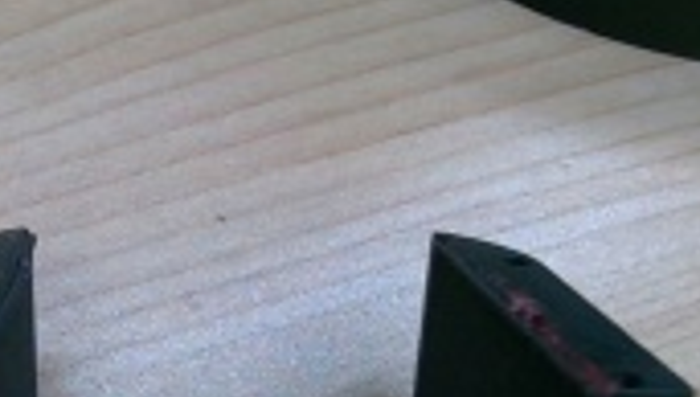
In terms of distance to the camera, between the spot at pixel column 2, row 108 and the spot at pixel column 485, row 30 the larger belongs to the spot at pixel column 485, row 30.
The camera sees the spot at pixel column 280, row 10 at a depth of 148 mm.
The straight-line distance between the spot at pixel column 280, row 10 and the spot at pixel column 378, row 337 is 60 mm.
